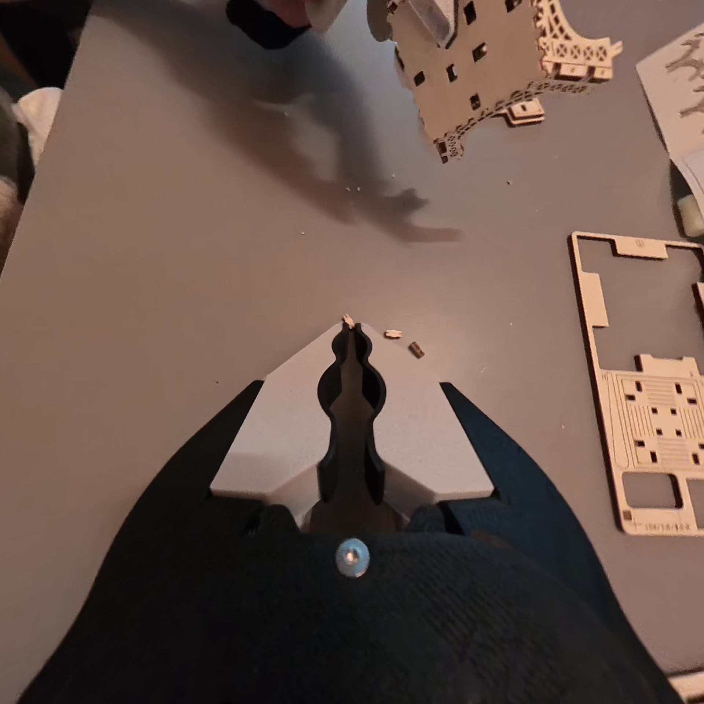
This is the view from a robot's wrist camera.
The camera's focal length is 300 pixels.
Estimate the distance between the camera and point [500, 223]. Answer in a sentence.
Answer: Relative to the camera, point [500, 223] sits at a depth of 18.3 cm.
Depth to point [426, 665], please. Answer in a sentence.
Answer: The image puts point [426, 665] at a depth of 3.9 cm.
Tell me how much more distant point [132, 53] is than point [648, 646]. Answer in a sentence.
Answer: The offset in depth of point [132, 53] relative to point [648, 646] is 6.0 cm.
